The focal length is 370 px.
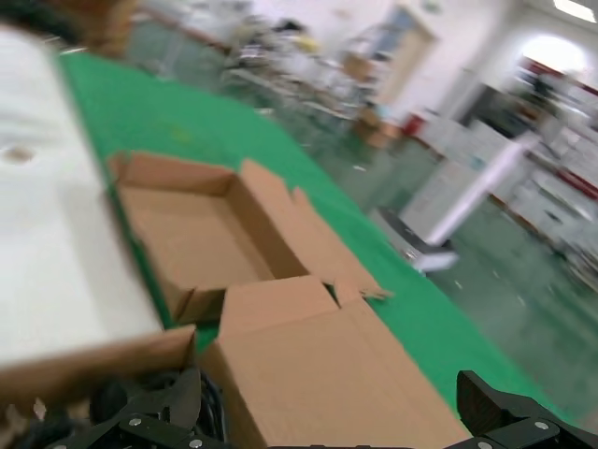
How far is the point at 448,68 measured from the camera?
604.9 centimetres

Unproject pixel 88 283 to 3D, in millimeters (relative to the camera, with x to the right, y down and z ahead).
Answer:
(-215, 58, 367)

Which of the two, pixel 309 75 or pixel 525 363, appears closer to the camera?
pixel 525 363

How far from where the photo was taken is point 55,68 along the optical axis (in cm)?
68.9

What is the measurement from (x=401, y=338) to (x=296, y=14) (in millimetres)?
5528

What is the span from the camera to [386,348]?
1.437 feet

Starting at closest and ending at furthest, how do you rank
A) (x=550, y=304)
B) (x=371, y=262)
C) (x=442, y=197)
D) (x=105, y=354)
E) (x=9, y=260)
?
(x=105, y=354) → (x=9, y=260) → (x=371, y=262) → (x=442, y=197) → (x=550, y=304)

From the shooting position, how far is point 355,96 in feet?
17.686

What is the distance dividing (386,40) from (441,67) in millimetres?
1123

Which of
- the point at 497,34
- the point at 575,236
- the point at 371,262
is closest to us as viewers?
the point at 371,262

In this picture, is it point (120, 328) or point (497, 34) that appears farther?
point (497, 34)

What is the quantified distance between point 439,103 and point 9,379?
704.3cm

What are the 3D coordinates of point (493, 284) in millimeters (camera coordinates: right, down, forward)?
(1876, 565, 3542)

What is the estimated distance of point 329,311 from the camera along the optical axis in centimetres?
43.6

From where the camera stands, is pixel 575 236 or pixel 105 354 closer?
pixel 105 354

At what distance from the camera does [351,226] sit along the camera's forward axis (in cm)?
80.6

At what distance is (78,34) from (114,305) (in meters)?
1.618

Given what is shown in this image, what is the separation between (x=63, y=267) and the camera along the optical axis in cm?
36.6

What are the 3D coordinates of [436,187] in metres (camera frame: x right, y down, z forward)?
(0.920, -0.266, 2.479)

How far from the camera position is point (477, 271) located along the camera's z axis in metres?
3.598

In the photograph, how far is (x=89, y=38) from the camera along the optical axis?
5.060ft

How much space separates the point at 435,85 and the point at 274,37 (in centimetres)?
310.2

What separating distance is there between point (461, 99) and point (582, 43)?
1.758 m
